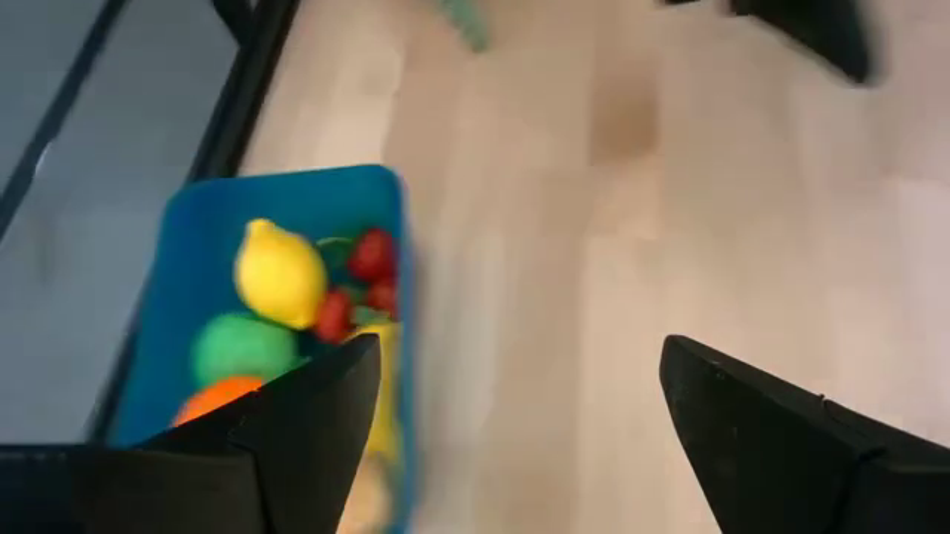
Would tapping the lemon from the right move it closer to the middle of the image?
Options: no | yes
no
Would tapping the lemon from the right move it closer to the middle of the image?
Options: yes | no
no
